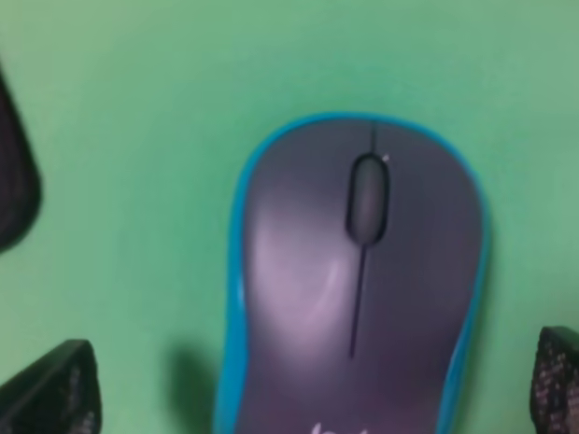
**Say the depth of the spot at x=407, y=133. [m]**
0.135 m

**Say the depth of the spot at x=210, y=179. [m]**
0.152 m

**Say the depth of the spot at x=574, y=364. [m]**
0.108 m

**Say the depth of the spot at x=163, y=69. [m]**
0.149 m

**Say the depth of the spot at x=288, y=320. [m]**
0.119 m

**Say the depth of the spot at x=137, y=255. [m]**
0.155 m

